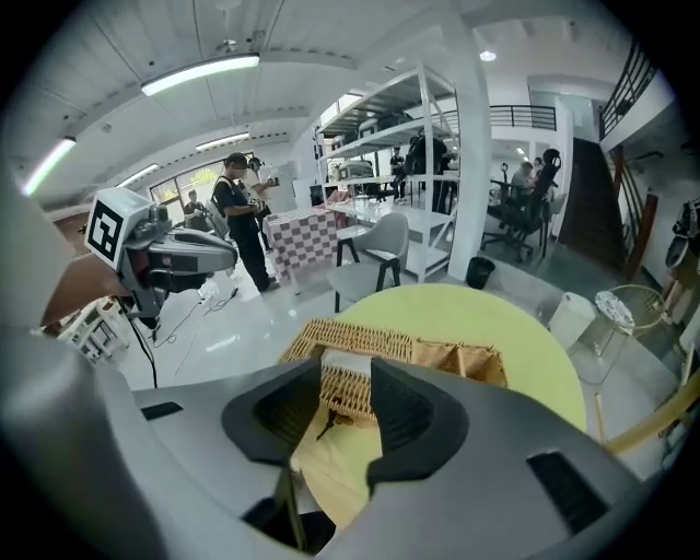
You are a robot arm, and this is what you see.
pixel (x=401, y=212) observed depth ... 1.79 metres
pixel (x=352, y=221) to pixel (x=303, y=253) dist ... 2.06 metres
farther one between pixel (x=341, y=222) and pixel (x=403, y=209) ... pixel (x=341, y=222)
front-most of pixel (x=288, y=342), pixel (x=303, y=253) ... pixel (x=288, y=342)
